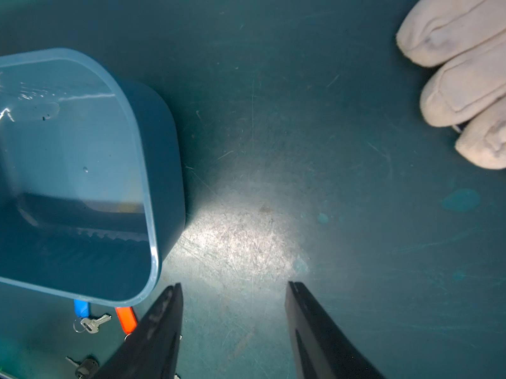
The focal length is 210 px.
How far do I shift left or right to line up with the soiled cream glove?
Right by 126 mm.
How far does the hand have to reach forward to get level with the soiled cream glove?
Approx. 73 mm.
